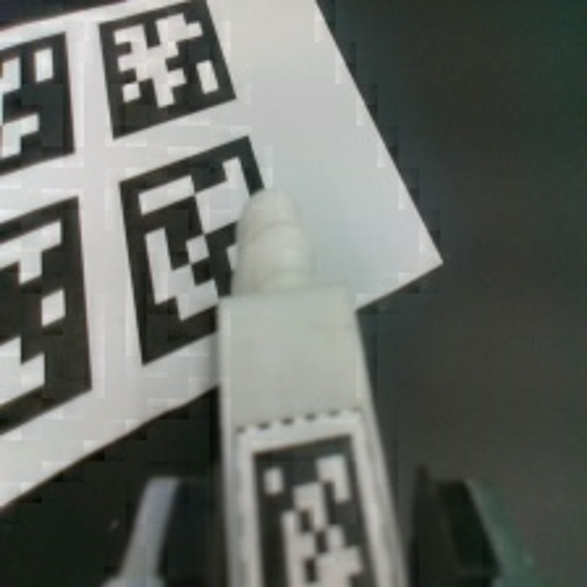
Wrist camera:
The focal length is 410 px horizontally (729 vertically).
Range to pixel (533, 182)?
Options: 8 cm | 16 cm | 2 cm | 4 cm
16 cm

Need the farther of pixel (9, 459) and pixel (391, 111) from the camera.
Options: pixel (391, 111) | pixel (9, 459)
pixel (391, 111)

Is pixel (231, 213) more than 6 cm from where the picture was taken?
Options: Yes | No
Yes

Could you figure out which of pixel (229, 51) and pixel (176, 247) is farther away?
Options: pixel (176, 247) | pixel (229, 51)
pixel (229, 51)

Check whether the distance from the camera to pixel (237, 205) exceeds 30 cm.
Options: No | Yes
No

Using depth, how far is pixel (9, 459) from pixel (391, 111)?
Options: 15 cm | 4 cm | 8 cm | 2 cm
15 cm

